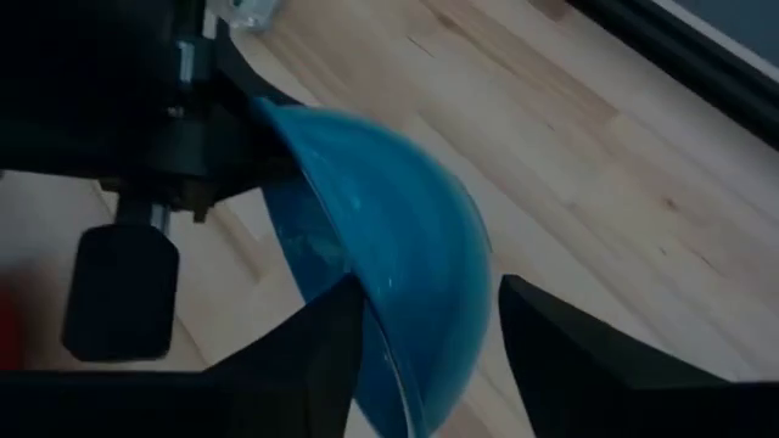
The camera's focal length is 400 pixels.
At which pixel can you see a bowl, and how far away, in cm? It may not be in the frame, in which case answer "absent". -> (390, 243), 10.5 centimetres
